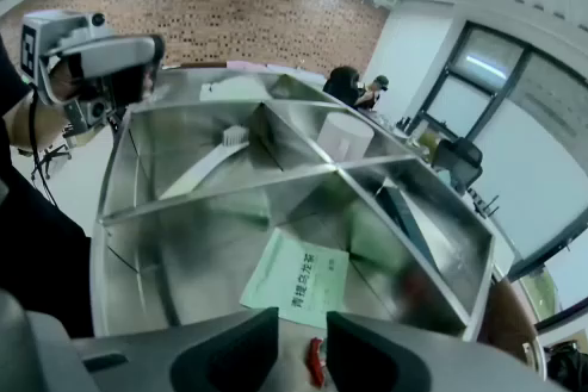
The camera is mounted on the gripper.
[INFO] the pale green flat packet measured width: 8.9 centimeters
[INFO] est. distance the pale green flat packet at (296,278) to the white toothbrush at (211,159): 19.5 centimeters
[INFO] deeper object, the pale green flat packet vs the white toothbrush: The white toothbrush
